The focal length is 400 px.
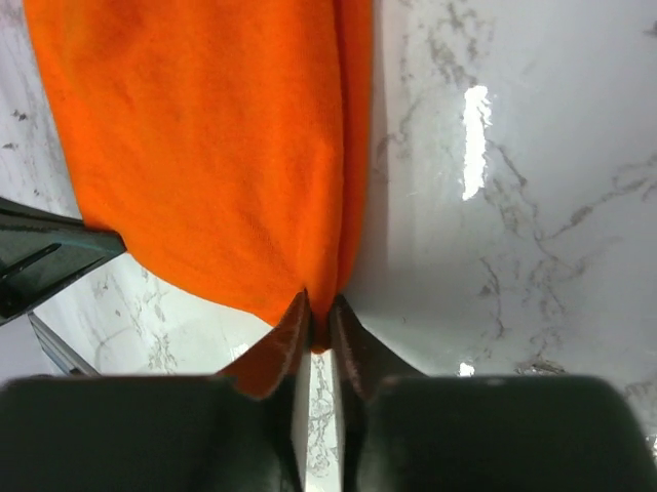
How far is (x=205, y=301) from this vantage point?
0.225 m

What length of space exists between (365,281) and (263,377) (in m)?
0.070

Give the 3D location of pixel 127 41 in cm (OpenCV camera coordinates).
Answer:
(-7.8, -8.1, 15.7)

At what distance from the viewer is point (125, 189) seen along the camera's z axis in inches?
8.10

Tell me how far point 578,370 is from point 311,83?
103 millimetres

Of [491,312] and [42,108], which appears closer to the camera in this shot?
[491,312]

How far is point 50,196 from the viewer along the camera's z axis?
1.138 ft

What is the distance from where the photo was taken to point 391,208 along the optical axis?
12.1 cm

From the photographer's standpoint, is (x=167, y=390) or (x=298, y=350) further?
(x=298, y=350)

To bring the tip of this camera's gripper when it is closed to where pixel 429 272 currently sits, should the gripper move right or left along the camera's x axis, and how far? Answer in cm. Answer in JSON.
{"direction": "right", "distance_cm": 3.3}

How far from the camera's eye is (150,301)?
0.926ft

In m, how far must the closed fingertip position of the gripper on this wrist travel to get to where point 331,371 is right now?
0.040

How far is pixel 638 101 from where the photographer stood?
2.97 inches

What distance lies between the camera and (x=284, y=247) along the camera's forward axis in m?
0.146

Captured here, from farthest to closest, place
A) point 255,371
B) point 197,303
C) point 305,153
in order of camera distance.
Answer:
point 197,303 → point 305,153 → point 255,371

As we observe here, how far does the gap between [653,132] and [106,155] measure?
22.1cm

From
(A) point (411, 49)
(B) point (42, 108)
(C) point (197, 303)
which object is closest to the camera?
(A) point (411, 49)

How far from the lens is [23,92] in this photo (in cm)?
29.7

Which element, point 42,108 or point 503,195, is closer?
point 503,195

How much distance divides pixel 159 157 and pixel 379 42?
0.368 feet

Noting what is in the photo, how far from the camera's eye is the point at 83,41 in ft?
0.541

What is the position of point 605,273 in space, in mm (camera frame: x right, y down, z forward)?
(63, 6, 89)

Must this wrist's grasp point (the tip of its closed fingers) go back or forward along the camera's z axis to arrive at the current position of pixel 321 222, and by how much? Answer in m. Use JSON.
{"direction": "back", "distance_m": 0.024}

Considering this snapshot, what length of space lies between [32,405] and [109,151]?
201 mm

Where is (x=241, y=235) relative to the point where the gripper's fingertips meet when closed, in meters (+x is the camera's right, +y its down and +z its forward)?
(-0.031, -0.025, 0.008)

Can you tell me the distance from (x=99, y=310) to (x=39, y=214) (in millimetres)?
168

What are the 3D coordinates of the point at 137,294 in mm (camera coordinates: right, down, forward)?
(-140, 35, 295)
